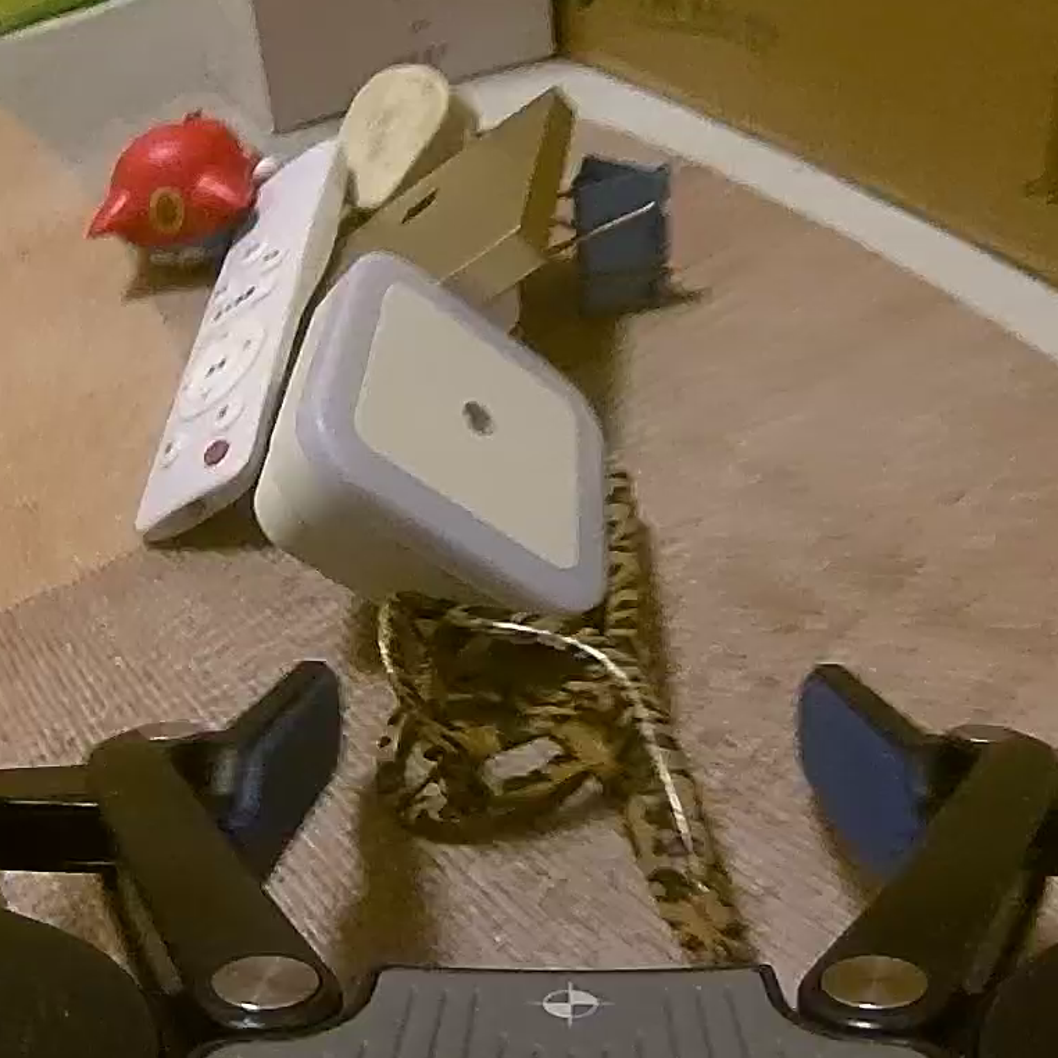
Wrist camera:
A card covers exactly one half of the image, left or right. Which half must it be if the white remote at (204, 467) is showing?
=> right
Of the blue clip at (621, 203) and the leopard-print strap at (589, 718), is the blue clip at (621, 203) the one that isn't nearer the camera?
=> yes
If you convert top-origin pixel y to y-up coordinates using y' = height - y, which has the larger y', the white remote at (204, 467) or the blue clip at (621, 203)?
=> the blue clip
If the white remote at (204, 467) rolls and bumps the blue clip at (621, 203), does the blue clip at (621, 203) get pushed left or right as the camera sees it?
=> right
If the leopard-print strap at (589, 718) is ranked as more distant from the camera than the blue clip at (621, 203), is that ranking correct or wrong?
=> wrong
